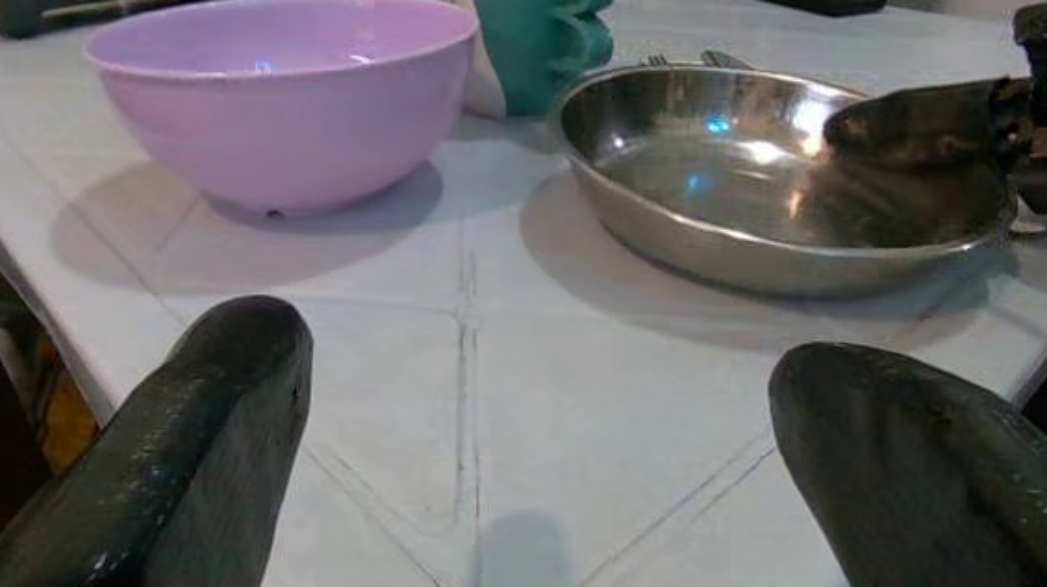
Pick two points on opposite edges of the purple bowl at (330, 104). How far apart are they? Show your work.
Physical size ≈ 12.0 cm
Endpoints: (113, 104), (460, 104)
Size in pixels = 460 - 113 = 347 px
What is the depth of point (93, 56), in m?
0.261
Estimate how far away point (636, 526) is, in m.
0.164
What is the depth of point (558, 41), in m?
0.355
